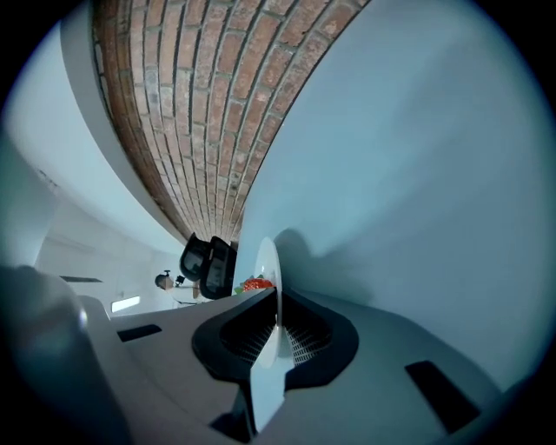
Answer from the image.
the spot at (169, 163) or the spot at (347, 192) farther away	The spot at (169, 163)
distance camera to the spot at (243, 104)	29.6 centimetres
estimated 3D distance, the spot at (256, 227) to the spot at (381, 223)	28.9 centimetres
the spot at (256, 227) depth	32.4 centimetres
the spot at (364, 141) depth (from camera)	7.3 centimetres
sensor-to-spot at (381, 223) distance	5.7 centimetres
